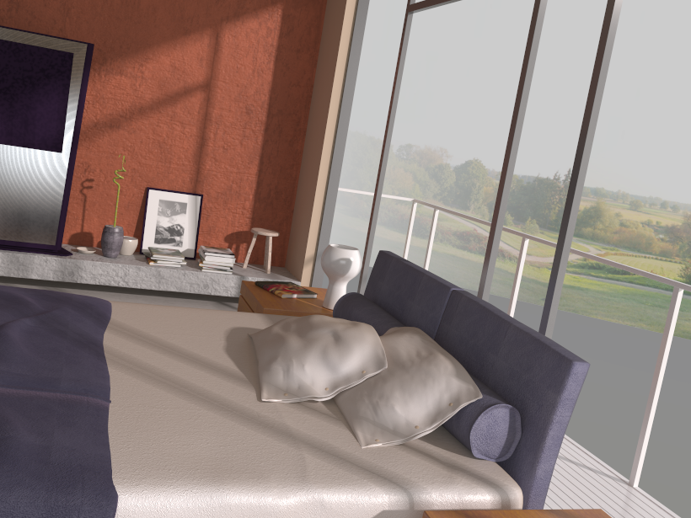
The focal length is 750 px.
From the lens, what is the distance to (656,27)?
66.7 ft

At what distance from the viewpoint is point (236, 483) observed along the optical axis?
1908 millimetres

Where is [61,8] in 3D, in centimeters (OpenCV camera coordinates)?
(-218, -192, 572)

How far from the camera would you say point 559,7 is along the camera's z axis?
69.5 ft

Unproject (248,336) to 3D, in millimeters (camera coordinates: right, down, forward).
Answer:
(-420, 334, 3241)

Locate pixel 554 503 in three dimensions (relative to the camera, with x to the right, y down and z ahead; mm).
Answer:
(913, 1065, 3260)

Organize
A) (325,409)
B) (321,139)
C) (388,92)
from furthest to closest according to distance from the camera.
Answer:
1. (388,92)
2. (321,139)
3. (325,409)

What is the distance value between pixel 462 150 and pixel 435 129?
42.1 inches

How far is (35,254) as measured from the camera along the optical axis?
5509 mm

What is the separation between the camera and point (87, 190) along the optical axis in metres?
6.05

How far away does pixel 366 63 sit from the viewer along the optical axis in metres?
23.4

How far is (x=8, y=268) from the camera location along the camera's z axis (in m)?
5.44

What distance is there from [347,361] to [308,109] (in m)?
4.20

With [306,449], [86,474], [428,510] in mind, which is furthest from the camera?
[306,449]

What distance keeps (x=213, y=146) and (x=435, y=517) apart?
15.9ft

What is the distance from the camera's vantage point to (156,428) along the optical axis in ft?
7.07

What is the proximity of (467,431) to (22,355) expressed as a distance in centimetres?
145

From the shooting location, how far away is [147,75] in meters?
6.02

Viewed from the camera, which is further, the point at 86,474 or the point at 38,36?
the point at 38,36

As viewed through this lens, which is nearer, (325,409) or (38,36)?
(325,409)

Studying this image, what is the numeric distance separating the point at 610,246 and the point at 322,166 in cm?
1711

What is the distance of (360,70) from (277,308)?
20.6 metres

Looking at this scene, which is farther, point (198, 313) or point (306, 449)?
point (198, 313)
